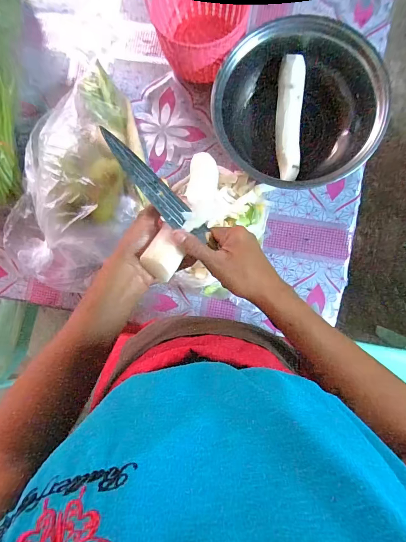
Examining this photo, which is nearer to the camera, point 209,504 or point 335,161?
point 209,504

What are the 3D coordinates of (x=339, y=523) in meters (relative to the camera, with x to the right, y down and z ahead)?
(0.064, 0.119, 0.151)

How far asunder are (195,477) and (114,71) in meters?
0.711

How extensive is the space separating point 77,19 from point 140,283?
621 mm

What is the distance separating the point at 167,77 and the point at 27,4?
32.4 cm

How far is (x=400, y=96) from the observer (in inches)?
51.05

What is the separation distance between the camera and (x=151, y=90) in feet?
2.077

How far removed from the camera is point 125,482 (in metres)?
0.162

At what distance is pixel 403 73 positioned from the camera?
1.266m

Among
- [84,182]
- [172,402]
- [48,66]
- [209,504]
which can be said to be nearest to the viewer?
[209,504]

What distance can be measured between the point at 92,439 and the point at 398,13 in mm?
1775

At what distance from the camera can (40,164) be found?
1.752ft

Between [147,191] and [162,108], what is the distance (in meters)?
0.362

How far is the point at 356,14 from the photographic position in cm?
61.9

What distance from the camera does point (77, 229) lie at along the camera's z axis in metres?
0.544

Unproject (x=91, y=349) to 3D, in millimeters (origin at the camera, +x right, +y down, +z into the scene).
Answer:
(-121, 84, 348)

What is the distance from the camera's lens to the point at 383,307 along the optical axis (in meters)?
1.224

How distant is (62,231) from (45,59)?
389 mm

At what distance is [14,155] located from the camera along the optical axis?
1.925 feet

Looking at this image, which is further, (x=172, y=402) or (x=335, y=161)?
(x=335, y=161)

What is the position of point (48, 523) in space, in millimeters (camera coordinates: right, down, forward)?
(-72, 118, 150)

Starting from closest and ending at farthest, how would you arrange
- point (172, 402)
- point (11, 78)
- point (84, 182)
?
1. point (172, 402)
2. point (84, 182)
3. point (11, 78)

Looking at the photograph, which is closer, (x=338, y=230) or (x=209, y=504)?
(x=209, y=504)
